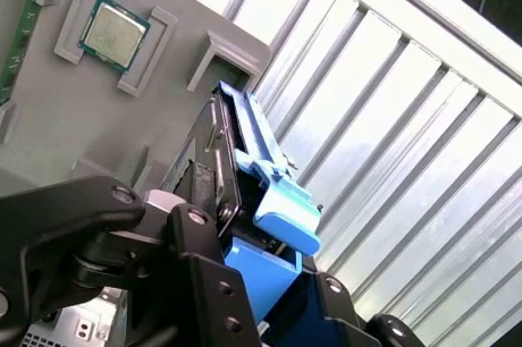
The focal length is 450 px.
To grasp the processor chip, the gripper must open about 4 cm.
